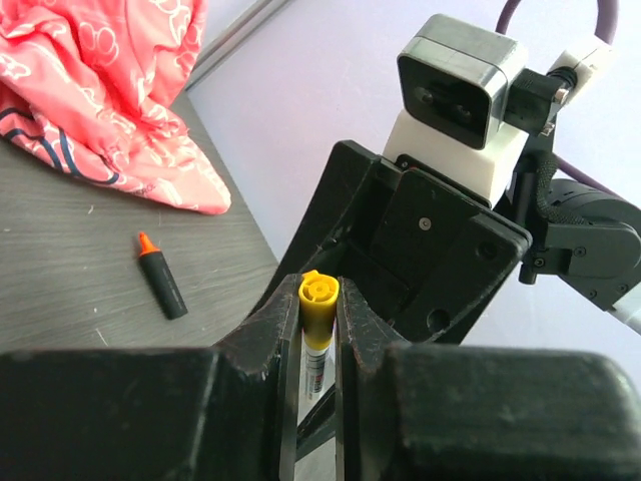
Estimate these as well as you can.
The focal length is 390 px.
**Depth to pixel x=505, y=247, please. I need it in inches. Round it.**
The depth is 6 in.

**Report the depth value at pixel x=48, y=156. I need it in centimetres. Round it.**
Approximately 35 cm.

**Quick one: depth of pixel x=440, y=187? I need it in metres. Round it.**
Close to 0.17 m.

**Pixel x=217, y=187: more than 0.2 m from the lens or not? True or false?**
True.

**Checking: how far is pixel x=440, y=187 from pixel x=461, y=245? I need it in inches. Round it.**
The distance is about 1 in.

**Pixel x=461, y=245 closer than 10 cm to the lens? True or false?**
False.

